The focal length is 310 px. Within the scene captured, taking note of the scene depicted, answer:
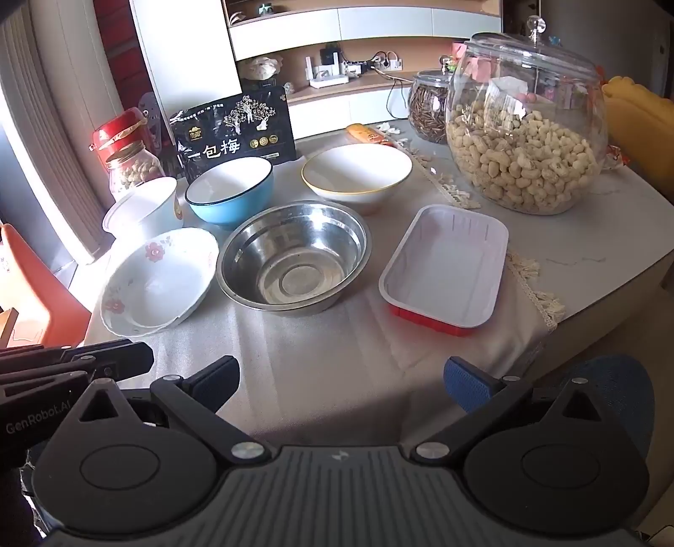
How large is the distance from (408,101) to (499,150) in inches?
12.84

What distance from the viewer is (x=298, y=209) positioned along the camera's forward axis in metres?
0.390

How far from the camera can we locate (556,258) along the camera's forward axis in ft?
1.160

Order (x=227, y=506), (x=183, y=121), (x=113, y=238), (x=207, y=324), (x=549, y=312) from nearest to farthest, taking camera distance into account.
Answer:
(x=227, y=506) < (x=549, y=312) < (x=207, y=324) < (x=183, y=121) < (x=113, y=238)

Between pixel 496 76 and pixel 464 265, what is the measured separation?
282mm

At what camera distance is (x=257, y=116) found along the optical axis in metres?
0.539

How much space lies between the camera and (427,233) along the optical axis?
1.288 feet

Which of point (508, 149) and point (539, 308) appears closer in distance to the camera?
point (539, 308)

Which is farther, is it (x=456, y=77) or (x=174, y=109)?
(x=174, y=109)

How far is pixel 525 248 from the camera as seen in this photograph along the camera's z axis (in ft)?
1.227

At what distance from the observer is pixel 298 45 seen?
4.335ft

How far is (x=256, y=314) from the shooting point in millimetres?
350

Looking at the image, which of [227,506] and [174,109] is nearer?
[227,506]

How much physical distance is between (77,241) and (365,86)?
177.8 cm

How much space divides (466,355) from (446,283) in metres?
0.095

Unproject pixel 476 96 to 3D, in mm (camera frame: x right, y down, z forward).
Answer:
(199, -273, 370)

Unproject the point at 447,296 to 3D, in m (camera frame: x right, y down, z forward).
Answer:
(0.119, 0.015, 0.336)

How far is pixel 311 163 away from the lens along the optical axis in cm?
45.0

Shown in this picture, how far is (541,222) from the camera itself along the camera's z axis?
40.5 cm

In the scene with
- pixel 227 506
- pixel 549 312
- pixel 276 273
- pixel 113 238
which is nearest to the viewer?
pixel 227 506

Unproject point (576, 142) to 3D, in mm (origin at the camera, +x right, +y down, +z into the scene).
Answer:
(317, -190, 301)

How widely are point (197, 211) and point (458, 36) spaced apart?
206.4 cm

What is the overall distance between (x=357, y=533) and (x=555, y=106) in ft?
1.558
